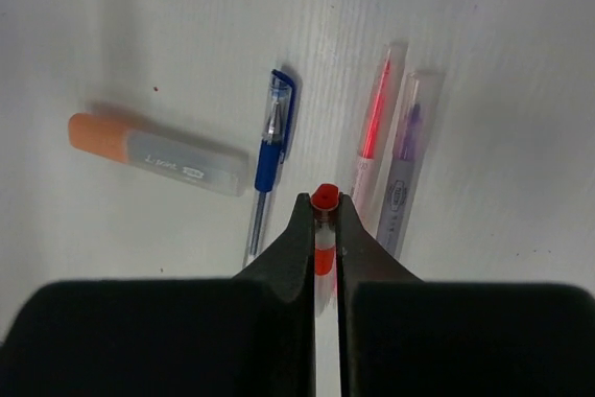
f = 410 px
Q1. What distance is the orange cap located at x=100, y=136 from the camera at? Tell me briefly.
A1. Close to 24.0 cm.

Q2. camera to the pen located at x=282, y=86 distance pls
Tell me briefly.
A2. I'd estimate 19.7 cm.

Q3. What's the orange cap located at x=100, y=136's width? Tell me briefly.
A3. 2.4 cm, roughly.

